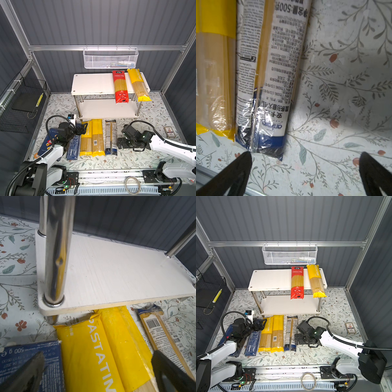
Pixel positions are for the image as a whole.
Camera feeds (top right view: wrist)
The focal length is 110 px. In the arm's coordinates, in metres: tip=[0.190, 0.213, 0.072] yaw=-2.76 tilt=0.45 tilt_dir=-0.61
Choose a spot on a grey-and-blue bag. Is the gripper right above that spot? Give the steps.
Grey-and-blue bag: at (269, 85)
Going straight down, the gripper lands at: (318, 130)
Gap right in the picture: about -0.058 m
Gap up in the picture: about 0.059 m
Picture right, in the arm's axes = (cos(yaw), sin(yaw)) = (cos(-2.76), sin(-2.76)) = (-0.928, -0.372)
Picture up, in the arm's axes = (-sin(yaw), cos(yaw)) = (0.372, -0.928)
Move = gap right * picture right + gap up * picture up = -0.058 * (-0.928, -0.372) + 0.059 * (0.372, -0.928) = (0.076, -0.033) m
Goal = tip + move = (0.190, 0.213) + (0.076, -0.033) = (0.266, 0.180) m
Length of the move = sqrt(0.076^2 + (-0.033)^2) = 0.083 m
Lined up (within 0.02 m)? 0.083 >= 0.02, so no
